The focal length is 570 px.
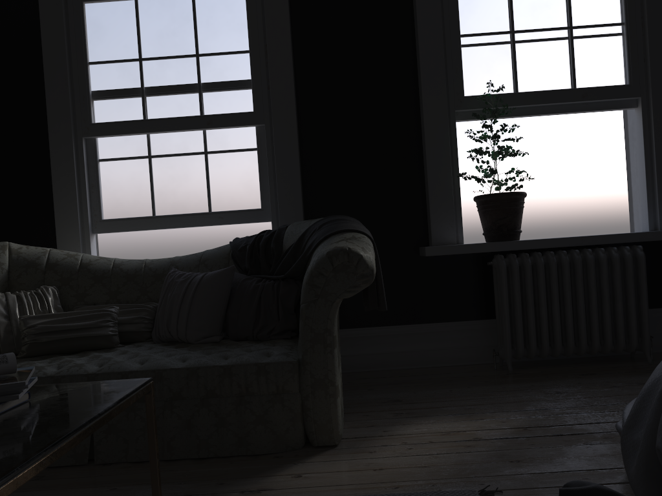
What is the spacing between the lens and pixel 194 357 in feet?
9.34

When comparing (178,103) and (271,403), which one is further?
(178,103)

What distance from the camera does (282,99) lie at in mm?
4214

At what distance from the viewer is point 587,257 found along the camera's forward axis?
3.98m

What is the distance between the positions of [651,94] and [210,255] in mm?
3369

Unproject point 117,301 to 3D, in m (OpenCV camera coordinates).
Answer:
(-1.36, 0.27, 3.66)

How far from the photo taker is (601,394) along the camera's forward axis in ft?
10.8

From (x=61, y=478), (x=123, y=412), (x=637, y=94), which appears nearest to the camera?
(x=61, y=478)

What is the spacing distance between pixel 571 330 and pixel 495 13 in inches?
93.4

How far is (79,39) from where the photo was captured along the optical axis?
4260 millimetres

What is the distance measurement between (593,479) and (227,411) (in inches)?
62.0

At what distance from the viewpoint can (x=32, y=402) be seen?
5.17 ft

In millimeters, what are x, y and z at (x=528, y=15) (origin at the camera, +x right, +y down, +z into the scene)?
(1459, -1802, 4235)

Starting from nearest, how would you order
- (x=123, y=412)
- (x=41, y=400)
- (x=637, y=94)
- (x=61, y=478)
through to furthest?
1. (x=41, y=400)
2. (x=61, y=478)
3. (x=123, y=412)
4. (x=637, y=94)

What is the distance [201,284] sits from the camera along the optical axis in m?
3.34

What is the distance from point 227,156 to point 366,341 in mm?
1755

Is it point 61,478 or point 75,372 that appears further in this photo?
point 75,372

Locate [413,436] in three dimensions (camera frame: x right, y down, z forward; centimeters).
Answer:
(40, 86, 278)

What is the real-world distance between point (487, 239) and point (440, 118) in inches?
37.5

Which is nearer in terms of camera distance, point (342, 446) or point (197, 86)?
point (342, 446)

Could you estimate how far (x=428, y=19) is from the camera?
13.8 feet

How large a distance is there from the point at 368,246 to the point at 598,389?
67.0 inches

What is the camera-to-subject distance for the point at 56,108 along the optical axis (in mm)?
4240
